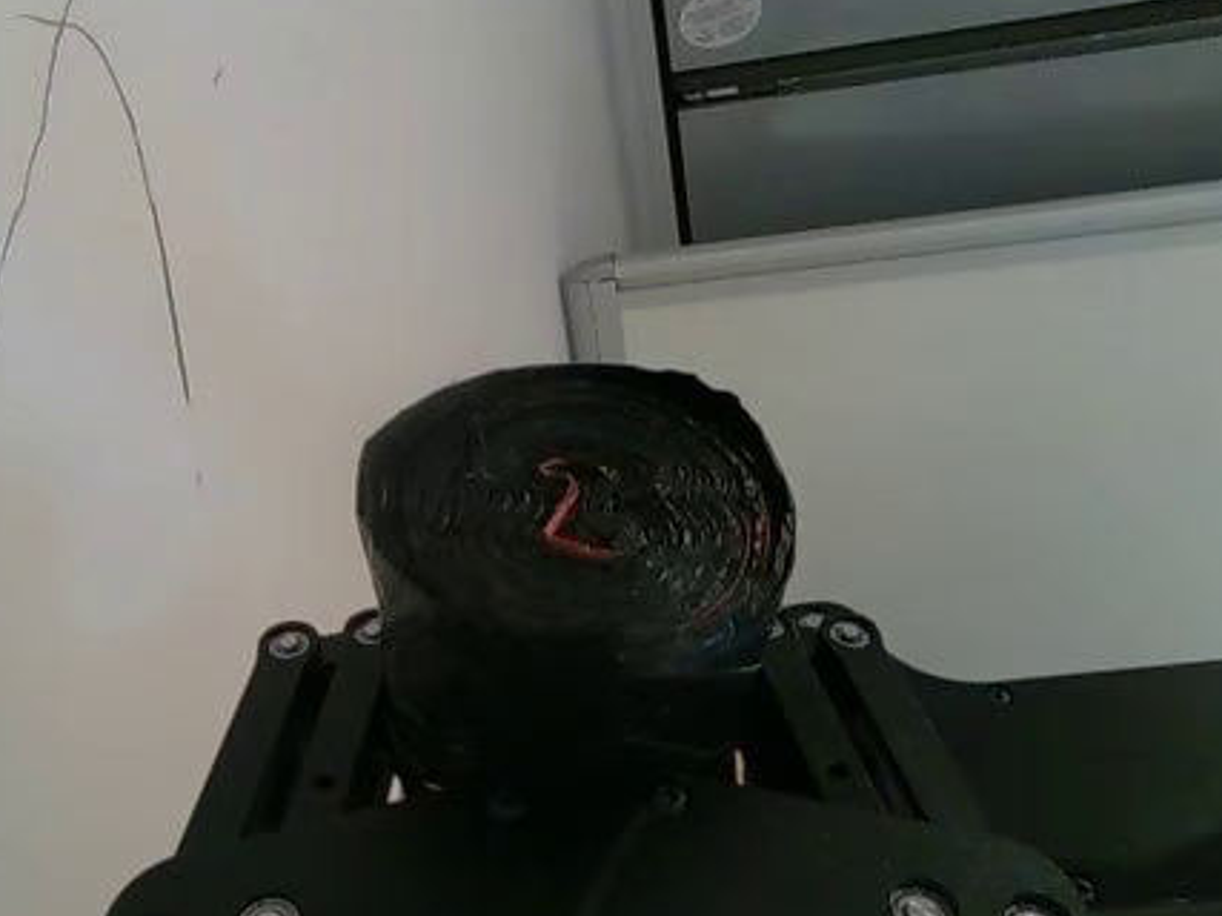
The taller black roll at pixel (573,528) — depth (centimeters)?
About 12.8 cm
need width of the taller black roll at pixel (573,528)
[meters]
About 0.046 m
